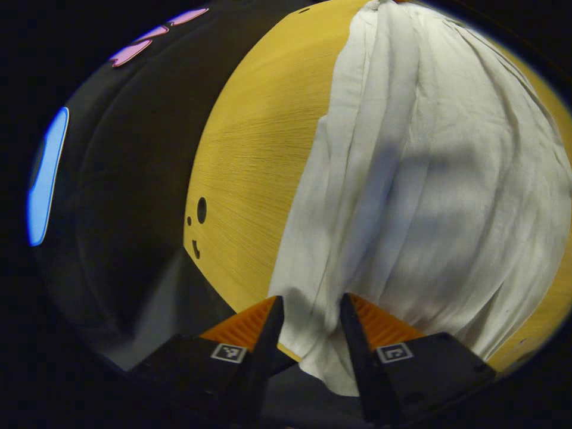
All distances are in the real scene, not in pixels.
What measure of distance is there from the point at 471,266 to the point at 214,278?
0.379 m

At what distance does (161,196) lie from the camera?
409 mm

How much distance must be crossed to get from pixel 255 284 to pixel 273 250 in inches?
2.71

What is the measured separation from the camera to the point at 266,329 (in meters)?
0.086

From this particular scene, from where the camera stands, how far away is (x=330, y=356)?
0.125 m

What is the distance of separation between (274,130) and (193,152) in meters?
0.333

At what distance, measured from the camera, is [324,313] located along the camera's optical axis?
0.462ft

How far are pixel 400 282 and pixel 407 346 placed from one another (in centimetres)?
6.4

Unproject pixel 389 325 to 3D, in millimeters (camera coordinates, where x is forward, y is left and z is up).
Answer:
(74, -53, -68)

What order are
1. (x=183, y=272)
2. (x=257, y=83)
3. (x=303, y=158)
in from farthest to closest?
(x=183, y=272) → (x=257, y=83) → (x=303, y=158)

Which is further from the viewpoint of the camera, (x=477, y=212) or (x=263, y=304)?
(x=263, y=304)

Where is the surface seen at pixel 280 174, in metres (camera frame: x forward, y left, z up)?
(0.201, 0.007, 0.049)

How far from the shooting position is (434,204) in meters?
0.090

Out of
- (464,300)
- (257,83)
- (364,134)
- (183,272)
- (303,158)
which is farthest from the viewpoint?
(183,272)

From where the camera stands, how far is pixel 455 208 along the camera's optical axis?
0.260ft

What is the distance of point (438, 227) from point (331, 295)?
98 mm

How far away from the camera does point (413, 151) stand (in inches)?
3.77

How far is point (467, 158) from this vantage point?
71mm

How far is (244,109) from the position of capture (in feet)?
0.914

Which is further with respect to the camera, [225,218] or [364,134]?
[225,218]

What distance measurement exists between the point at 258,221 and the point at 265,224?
0.043 feet

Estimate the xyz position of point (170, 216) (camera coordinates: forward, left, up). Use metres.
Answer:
(0.441, 0.310, -0.005)

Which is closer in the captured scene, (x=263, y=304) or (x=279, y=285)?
(x=263, y=304)
